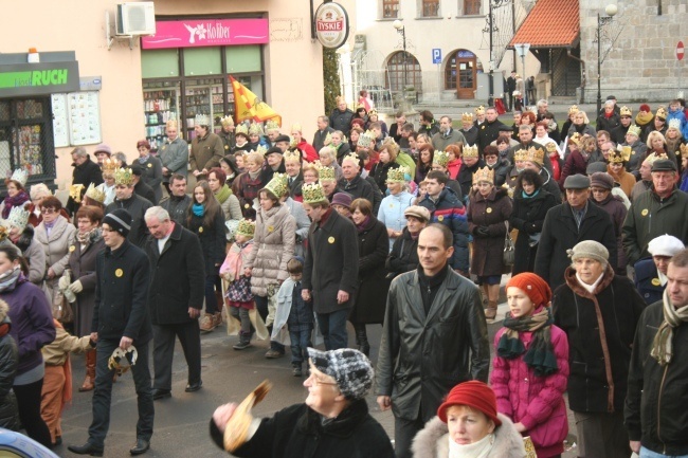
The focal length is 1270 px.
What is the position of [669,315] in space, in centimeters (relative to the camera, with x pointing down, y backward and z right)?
(46, -668, 171)

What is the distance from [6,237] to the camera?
11.6 metres

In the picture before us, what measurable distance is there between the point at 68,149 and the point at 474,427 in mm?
18427

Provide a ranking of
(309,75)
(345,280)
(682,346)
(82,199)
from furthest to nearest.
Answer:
1. (309,75)
2. (82,199)
3. (345,280)
4. (682,346)

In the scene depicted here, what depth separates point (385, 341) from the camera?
7.81 metres

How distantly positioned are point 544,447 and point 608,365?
897mm

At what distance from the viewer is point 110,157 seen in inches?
725

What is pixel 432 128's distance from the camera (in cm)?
2428

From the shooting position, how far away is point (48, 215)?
1273cm

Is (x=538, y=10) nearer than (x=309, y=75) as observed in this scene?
No

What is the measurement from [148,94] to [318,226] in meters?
14.9

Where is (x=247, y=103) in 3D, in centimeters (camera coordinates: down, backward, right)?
(-243, -2445, -187)

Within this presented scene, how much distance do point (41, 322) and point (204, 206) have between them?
4.70 meters

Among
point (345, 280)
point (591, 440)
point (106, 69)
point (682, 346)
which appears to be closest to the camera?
point (682, 346)

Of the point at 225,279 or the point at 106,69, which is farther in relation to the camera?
the point at 106,69

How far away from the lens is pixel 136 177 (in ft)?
48.1

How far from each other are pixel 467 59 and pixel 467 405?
57.1 m

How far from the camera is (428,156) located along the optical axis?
58.5ft

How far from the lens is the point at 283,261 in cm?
1265

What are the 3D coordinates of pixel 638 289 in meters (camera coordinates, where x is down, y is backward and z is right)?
(0.48, -10.09, 2.34)

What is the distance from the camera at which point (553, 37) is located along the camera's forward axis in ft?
177

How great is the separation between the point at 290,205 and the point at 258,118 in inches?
445
